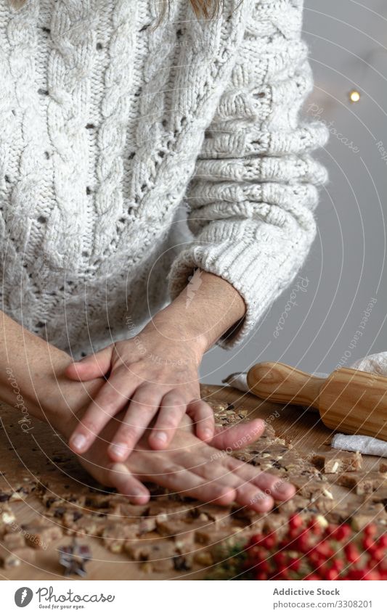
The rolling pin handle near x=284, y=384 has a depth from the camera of 34 in.
